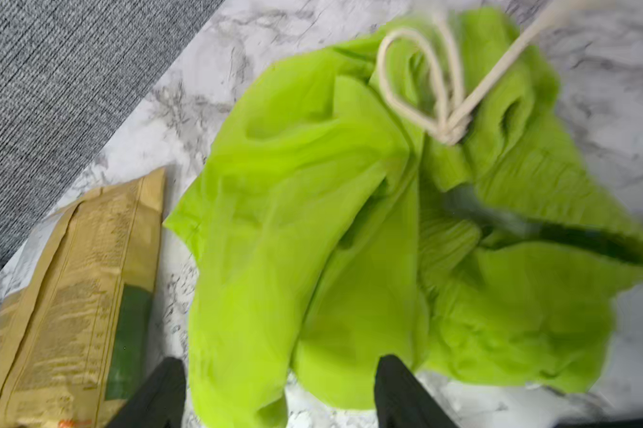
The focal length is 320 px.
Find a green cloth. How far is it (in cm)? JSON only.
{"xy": [343, 274], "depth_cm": 15.8}
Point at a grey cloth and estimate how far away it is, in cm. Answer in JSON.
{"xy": [12, 28], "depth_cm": 40.0}
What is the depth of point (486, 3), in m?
0.305
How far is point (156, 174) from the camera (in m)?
0.374
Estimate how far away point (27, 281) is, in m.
0.324
